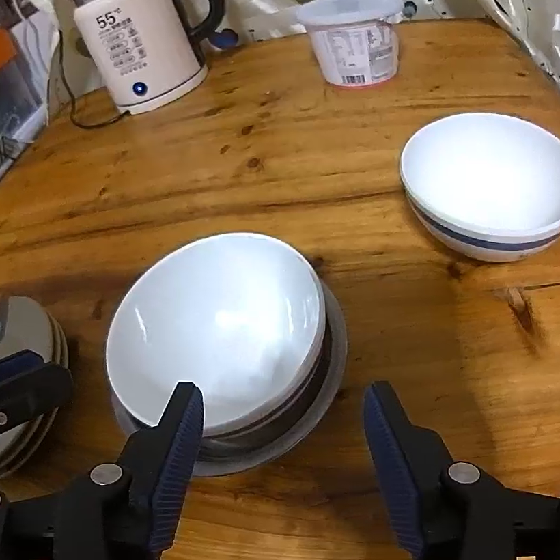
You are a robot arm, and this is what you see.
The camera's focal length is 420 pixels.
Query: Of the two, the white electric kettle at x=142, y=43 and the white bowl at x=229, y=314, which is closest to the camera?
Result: the white bowl
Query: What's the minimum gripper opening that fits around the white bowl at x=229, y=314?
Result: about 0.111 metres
